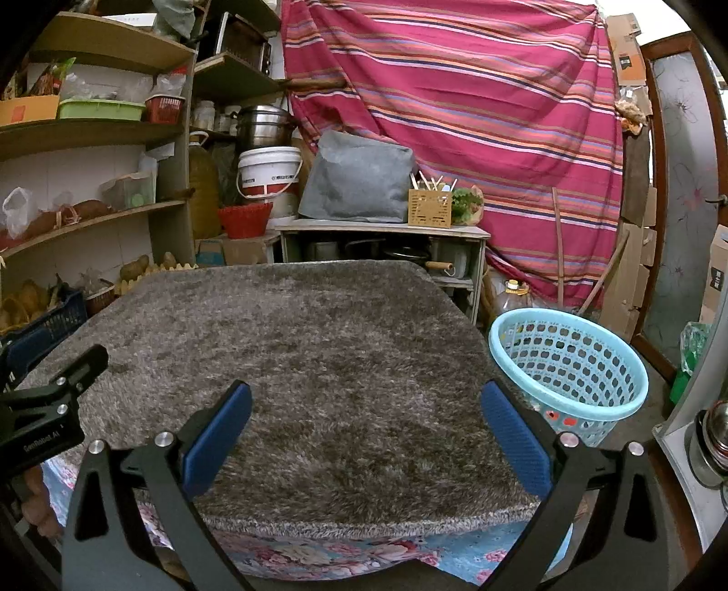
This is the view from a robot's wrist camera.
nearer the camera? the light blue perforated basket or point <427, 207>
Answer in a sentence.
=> Depth-wise, of the light blue perforated basket and point <427, 207>, the nearer is the light blue perforated basket.
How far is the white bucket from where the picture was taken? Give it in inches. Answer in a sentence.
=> Relative to the camera, the white bucket sits at a depth of 42.8 in.
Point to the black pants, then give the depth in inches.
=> The camera can't see the black pants from here.
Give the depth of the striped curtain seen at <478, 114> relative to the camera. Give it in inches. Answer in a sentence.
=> The striped curtain seen at <478, 114> appears at a camera distance of 41.1 in.
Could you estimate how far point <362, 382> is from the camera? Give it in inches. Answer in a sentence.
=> Point <362, 382> has a depth from the camera of 10.7 in.
